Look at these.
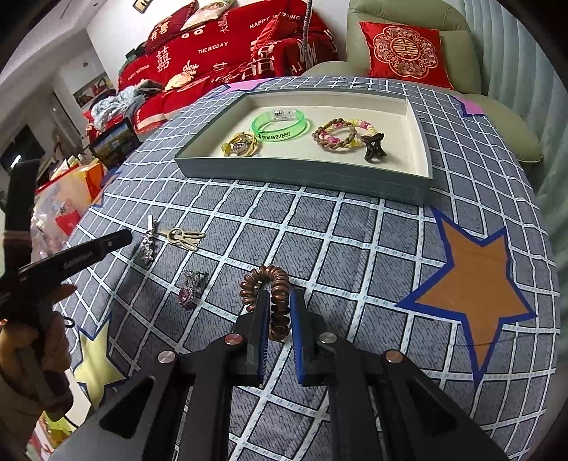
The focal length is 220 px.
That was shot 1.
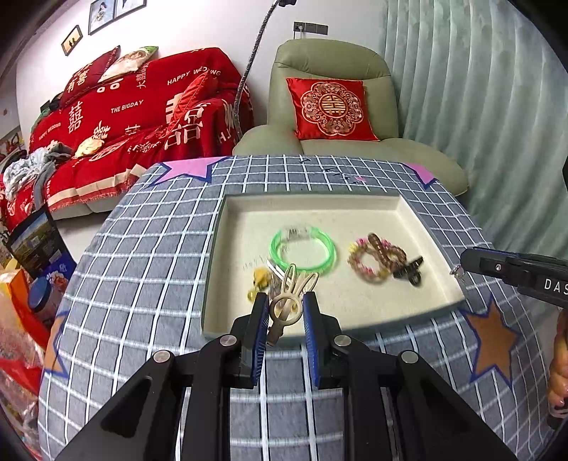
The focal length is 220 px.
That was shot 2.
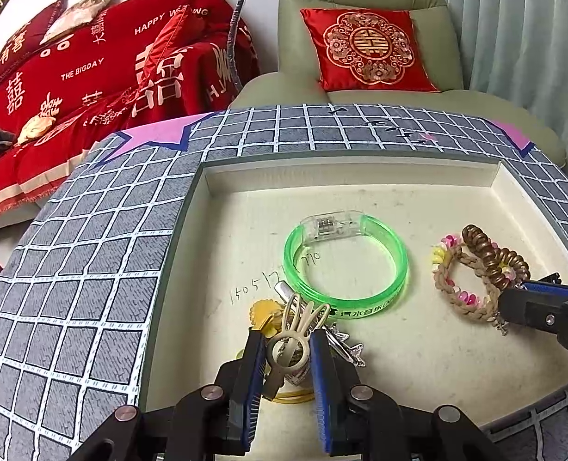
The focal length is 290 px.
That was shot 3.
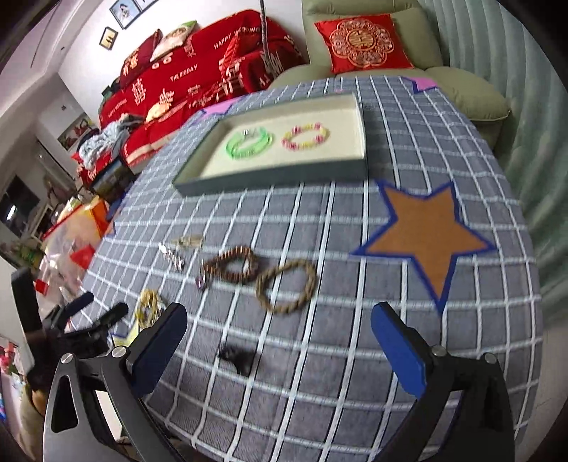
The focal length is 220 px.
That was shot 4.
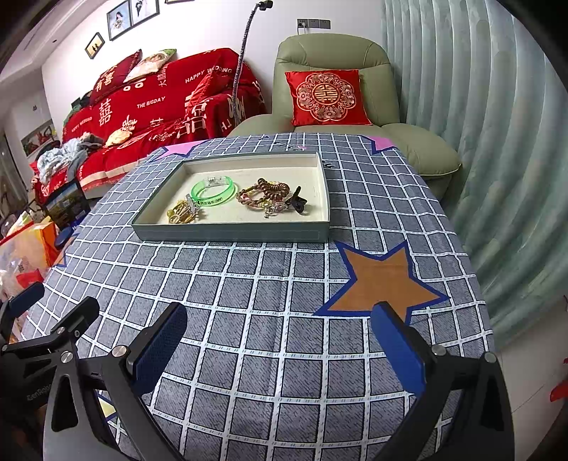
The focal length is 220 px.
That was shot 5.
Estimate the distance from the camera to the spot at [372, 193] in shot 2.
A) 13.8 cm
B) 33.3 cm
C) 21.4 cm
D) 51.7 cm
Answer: B)
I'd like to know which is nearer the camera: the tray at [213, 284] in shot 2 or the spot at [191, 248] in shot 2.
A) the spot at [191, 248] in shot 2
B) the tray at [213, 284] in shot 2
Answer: B)
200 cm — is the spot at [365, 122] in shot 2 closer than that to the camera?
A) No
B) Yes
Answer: B)
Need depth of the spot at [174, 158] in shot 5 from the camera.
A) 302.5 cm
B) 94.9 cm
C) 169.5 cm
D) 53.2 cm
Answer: D)
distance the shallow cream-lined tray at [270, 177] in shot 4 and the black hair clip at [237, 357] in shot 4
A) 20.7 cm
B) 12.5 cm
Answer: A)
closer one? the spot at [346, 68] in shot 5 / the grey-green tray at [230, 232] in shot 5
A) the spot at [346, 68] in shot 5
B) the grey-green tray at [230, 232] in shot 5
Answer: B)
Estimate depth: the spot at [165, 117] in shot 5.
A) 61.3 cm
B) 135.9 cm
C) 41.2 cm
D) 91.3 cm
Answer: B)
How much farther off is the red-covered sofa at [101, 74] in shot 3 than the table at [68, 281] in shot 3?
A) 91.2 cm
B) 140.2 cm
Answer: A)
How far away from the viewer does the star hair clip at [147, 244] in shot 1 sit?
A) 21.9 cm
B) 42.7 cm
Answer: A)
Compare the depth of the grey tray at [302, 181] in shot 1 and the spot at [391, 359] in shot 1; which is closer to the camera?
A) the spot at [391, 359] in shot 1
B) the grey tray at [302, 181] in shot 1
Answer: A)
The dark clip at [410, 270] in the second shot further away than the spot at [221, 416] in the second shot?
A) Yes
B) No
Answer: A)
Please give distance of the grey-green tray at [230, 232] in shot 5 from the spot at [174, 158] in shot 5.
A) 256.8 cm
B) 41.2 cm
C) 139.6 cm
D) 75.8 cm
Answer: B)
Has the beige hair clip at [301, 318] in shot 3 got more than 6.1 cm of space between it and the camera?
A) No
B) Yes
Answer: B)
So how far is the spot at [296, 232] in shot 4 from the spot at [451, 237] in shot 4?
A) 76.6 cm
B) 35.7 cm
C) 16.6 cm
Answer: C)
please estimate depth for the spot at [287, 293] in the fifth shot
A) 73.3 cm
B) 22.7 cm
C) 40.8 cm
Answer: B)
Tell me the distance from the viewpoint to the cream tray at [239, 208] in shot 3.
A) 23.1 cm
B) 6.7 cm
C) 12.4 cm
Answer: A)
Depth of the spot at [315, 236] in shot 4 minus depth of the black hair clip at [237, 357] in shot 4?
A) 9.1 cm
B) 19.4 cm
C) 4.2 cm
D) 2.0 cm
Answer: C)
